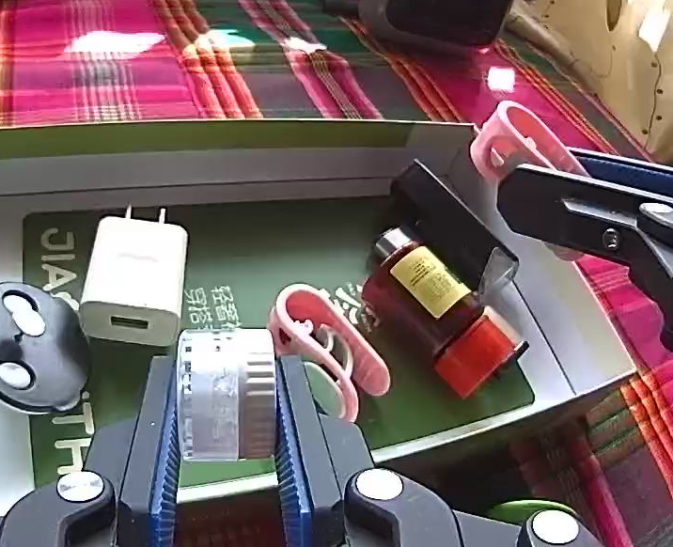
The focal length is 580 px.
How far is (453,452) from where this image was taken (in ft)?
0.570

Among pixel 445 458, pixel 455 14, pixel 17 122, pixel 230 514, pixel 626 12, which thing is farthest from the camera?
pixel 626 12

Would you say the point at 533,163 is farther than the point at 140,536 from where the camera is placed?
Yes

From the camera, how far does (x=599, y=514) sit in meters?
0.200

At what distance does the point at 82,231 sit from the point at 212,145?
0.064 meters

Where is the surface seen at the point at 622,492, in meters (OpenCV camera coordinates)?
(0.123, 0.091, 0.210)

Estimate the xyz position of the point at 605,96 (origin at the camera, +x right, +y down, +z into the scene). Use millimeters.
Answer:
(314, -189, 587)

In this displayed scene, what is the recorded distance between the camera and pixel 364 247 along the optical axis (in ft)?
0.820

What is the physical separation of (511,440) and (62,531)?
16.6 centimetres

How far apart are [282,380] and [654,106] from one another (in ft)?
1.981

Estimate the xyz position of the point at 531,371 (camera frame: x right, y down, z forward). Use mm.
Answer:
(84, 42, 235)

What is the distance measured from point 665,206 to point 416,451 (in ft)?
0.300

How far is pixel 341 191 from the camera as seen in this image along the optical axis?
26.8 cm

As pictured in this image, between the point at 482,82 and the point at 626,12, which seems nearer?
the point at 482,82

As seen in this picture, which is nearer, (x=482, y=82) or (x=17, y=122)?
(x=17, y=122)

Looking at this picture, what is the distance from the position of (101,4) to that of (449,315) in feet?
1.004

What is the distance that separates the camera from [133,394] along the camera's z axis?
0.573 ft

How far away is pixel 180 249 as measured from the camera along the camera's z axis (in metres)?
0.194

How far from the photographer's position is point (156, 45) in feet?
1.041

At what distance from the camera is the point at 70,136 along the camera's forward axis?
0.199 metres

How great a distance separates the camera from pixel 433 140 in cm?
27.7

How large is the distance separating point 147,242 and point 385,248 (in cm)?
9.7

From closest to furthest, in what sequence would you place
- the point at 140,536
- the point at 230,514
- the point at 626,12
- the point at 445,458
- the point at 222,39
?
the point at 140,536
the point at 230,514
the point at 445,458
the point at 222,39
the point at 626,12
